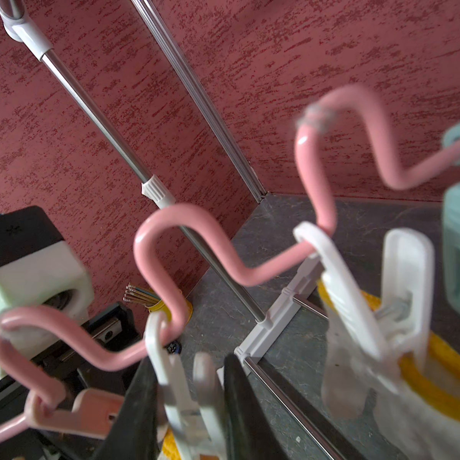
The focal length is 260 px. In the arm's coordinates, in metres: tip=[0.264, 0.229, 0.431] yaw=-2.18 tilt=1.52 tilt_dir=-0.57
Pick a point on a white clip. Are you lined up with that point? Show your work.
White clip: at (210, 438)
Spot straight below the gripper: (193, 372)
Offset right in the image ≈ 0.000 m
Offset up in the image ≈ -0.016 m
Image right, in the arm's axes = (cos(yaw), sin(yaw)) = (cos(-2.18), sin(-2.18)) = (-0.572, -0.820)
Image up, in the arm's axes = (-sin(yaw), cos(yaw)) = (0.820, -0.572)
Move = offset right × image right + offset up × image up = 0.000 × (-0.572, -0.820) + (-0.016) × (0.820, -0.572) = (-0.013, 0.009) m
Goal = tip + move = (0.264, 0.229) + (-0.013, 0.009) = (0.251, 0.238) m
Length of the move = √((-0.013)² + 0.009²) = 0.016 m
Lined up (within 0.02 m)? 0.016 < 0.02, so yes
